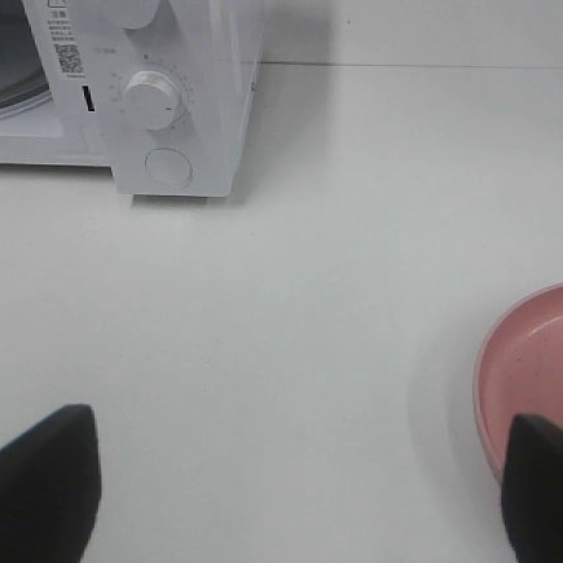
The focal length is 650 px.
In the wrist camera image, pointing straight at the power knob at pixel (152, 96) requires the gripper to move up.
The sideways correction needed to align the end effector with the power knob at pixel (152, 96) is 10 centimetres to the left.
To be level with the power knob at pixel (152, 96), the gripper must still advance 36 centimetres.
